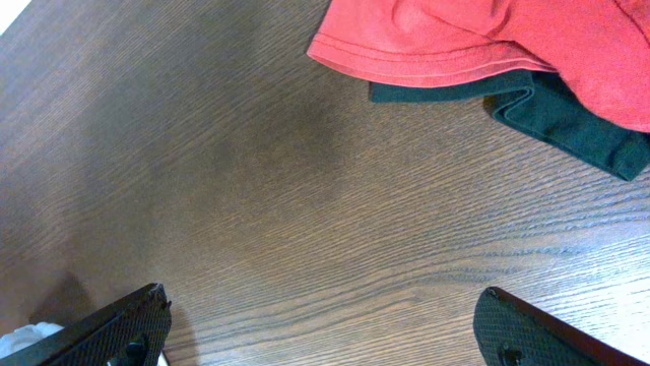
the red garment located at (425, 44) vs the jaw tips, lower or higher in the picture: higher
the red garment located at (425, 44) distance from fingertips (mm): 175
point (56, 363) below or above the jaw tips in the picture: below
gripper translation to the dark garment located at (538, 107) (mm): 121 to the right, 33 up and 114 forward
